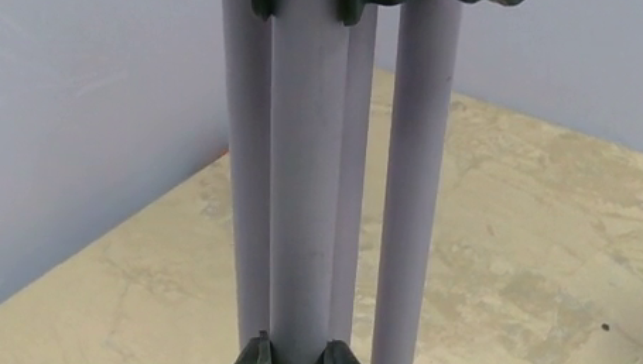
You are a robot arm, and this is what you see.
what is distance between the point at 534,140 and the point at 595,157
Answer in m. Looks like 0.061 m.
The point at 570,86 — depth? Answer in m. Looks like 0.631 m.
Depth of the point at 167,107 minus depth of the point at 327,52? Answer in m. Approximately 0.508 m.
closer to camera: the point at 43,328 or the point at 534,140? The point at 43,328, by the look of it.
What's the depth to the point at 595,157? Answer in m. Maybe 0.609 m.
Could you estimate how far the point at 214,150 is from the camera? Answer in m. Looks like 0.681 m.
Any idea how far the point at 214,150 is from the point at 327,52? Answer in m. Estimated: 0.588 m.
